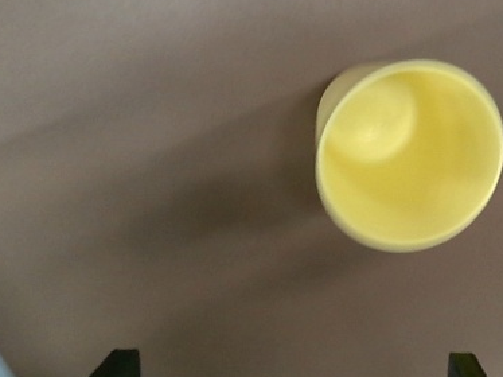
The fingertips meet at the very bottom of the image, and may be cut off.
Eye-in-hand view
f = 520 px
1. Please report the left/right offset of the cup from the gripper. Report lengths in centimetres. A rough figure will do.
right 5
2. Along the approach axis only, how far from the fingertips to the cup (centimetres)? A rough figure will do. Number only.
13
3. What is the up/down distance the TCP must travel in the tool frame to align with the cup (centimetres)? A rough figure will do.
up 7
